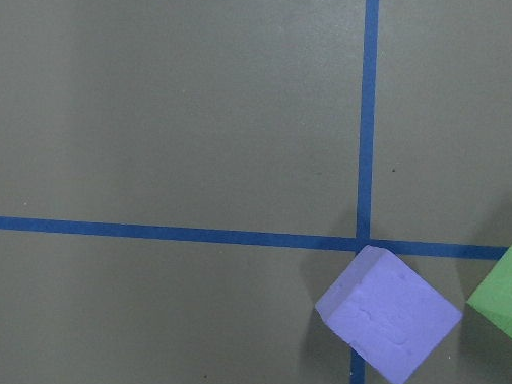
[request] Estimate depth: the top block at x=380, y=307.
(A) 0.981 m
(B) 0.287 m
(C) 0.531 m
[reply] (B)
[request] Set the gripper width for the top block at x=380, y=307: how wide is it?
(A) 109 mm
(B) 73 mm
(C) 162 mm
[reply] (B)
